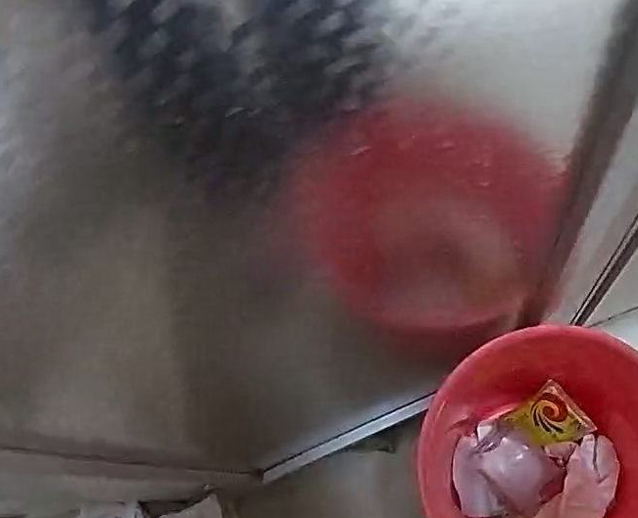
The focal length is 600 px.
(1) Is pixel column 613, row 447 nearer to the point the photo was taken from than pixel column 520, row 174?
Solution: No
(2) Depth of pixel column 73, row 353 from the viewer?
Solution: It's about 228 millimeters away.
(3) What distance separates pixel column 287, row 144 from the camera?
Solution: Close to 168 millimeters.
(4) Find the depth of pixel column 49, row 172.
Solution: Approximately 139 millimeters.
(5) Find the depth of pixel column 349, row 56.
Solution: Around 143 millimeters.
